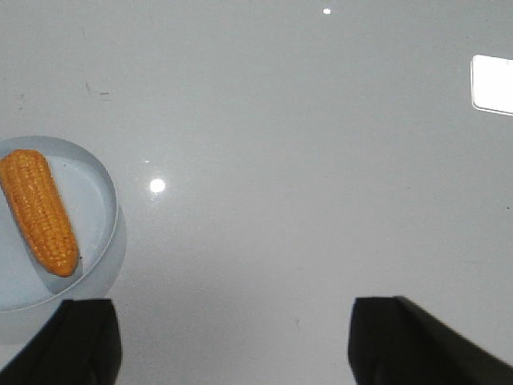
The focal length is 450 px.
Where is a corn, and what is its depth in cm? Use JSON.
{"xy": [28, 185], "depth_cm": 41.5}
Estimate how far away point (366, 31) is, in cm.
57.4
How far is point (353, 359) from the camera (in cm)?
10.9
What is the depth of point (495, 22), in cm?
58.7
